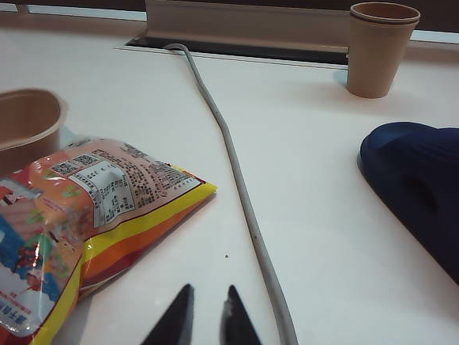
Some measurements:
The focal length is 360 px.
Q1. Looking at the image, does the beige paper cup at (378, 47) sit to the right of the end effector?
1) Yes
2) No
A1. 1) Yes

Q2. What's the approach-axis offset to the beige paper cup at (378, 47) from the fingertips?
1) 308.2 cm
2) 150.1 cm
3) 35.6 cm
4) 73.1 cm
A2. 3) 35.6 cm

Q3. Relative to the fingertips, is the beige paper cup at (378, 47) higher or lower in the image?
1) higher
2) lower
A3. 1) higher

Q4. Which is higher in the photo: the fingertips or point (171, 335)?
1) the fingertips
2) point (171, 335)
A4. 1) the fingertips

